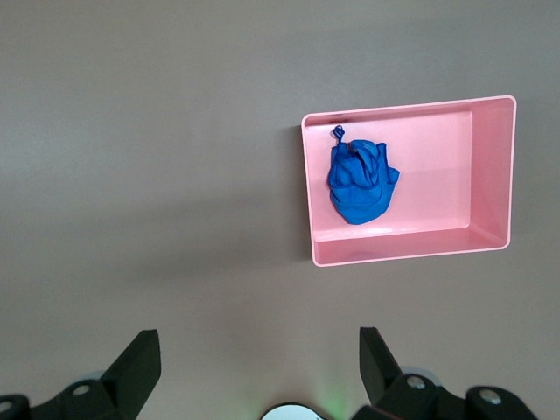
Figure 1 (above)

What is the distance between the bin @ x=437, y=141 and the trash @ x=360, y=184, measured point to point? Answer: Around 165mm.
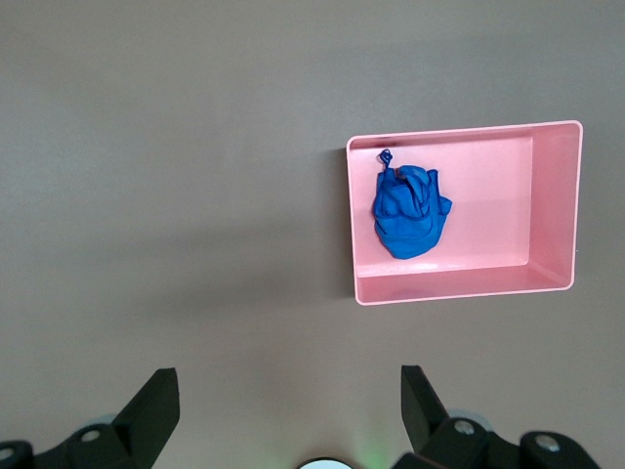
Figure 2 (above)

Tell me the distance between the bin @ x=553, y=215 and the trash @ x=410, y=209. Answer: About 216mm.
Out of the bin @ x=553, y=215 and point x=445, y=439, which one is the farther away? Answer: Farther: the bin @ x=553, y=215
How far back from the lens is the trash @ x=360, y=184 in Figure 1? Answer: Roughly 586mm.
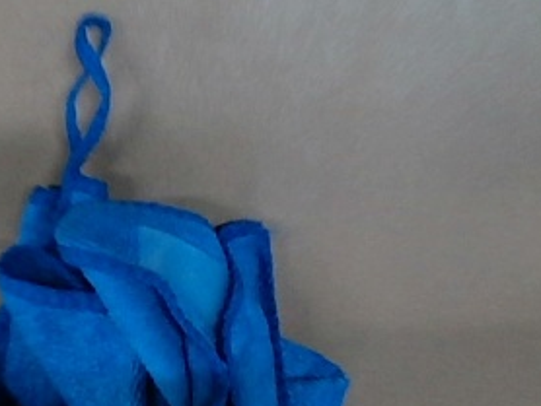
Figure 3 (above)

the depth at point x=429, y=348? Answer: 263mm.
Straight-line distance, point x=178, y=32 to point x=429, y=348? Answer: Roughly 133mm.
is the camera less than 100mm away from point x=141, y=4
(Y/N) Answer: N
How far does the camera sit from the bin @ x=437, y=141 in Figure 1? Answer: The camera is 606mm from the bin @ x=437, y=141 in Figure 1.
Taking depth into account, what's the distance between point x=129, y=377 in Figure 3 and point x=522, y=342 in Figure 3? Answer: It's about 135mm.
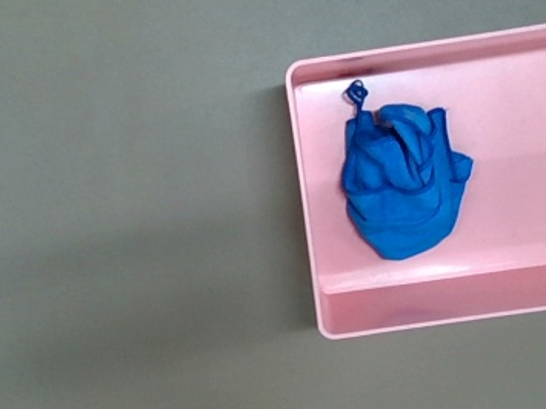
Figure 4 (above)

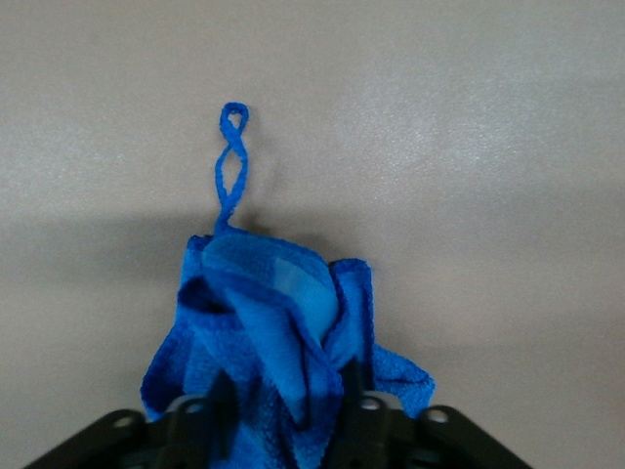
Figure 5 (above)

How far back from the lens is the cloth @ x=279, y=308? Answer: Estimated at 109mm.
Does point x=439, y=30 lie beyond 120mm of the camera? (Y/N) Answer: Y
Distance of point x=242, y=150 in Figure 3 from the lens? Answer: Somewhere near 243mm.
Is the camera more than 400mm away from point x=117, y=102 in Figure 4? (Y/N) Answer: Y
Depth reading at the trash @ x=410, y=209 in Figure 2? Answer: 588mm, roughly.
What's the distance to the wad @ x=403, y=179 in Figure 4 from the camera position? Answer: Its depth is about 568mm.
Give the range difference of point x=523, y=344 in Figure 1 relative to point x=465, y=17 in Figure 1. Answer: Around 131mm deeper.
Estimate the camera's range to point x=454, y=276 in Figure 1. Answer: Depth: 663mm.
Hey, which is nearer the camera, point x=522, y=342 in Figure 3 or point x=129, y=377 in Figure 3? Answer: point x=129, y=377 in Figure 3
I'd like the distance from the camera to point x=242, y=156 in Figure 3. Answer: I'd say 244mm.
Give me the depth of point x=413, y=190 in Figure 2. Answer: Estimated at 583mm.
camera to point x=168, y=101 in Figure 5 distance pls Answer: I'd say 153mm.
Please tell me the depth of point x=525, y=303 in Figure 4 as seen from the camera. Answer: The camera is 540mm from point x=525, y=303 in Figure 4.
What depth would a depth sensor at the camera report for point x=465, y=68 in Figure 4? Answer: It's 592mm away.
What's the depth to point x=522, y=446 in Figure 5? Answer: Depth: 167mm.
